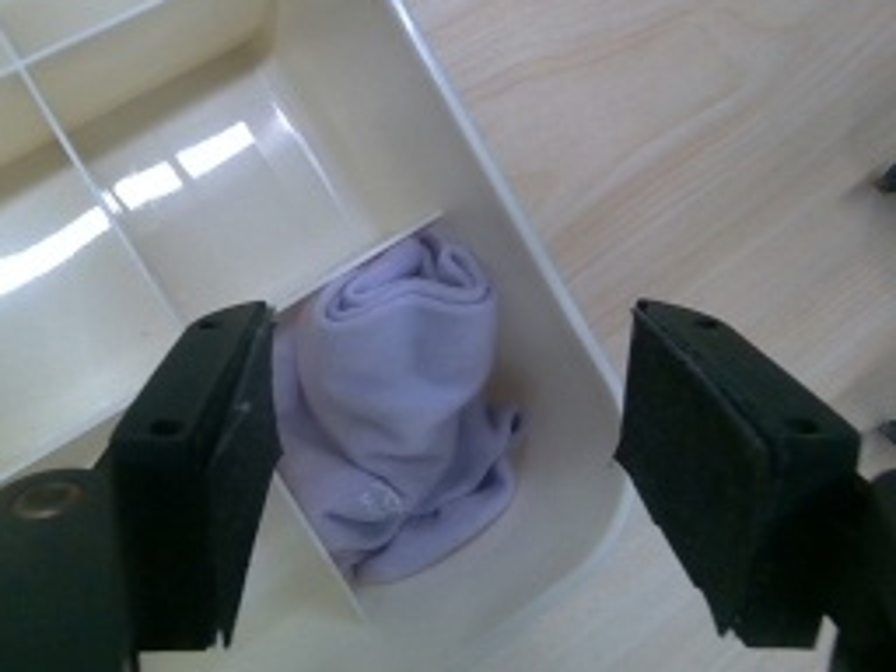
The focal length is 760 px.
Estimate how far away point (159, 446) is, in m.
0.07
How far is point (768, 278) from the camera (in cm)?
23.5
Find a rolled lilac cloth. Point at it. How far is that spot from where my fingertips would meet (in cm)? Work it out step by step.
Where the fingertips would meet: at (443, 362), depth ≈ 11.4 cm
Rolled lilac cloth: at (407, 400), depth ≈ 15.8 cm
Ahead = object depth − fingertip depth = 15.8 − 11.4 = 4.4 cm
Right of the fingertips ≈ -0.4 cm
Down from the fingertips ≈ 1.1 cm
Straight-line distance = √(ahead² + right² + down²) = √(4.4² + (-0.4)² + 1.1²) = 4.6 cm
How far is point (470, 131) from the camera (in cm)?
12.9
